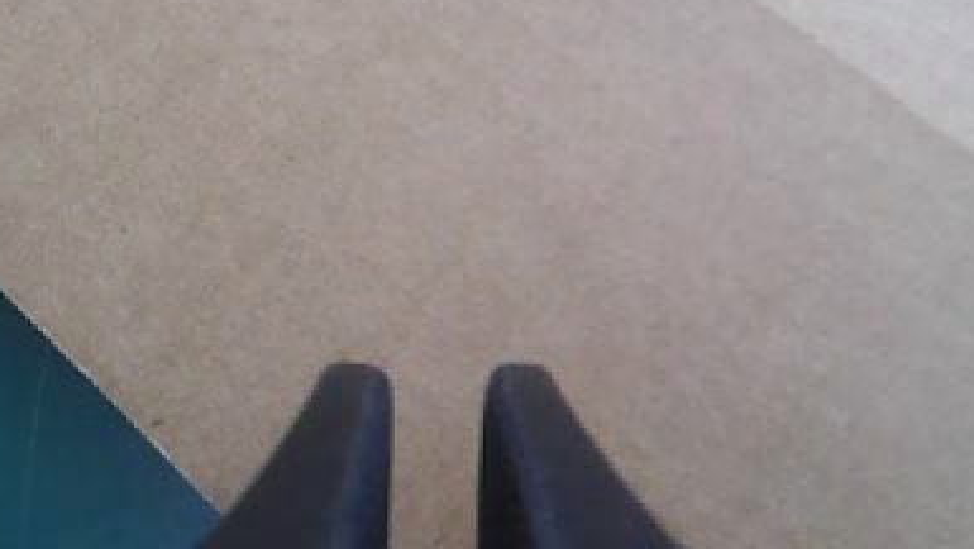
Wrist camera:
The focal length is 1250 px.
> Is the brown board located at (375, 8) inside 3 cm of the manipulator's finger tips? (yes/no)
no
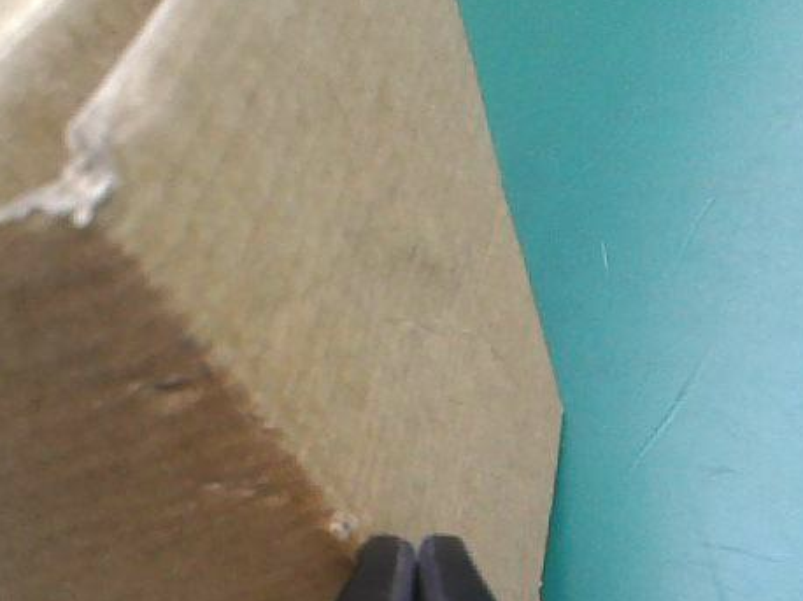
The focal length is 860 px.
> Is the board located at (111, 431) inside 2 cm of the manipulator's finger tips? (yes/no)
no
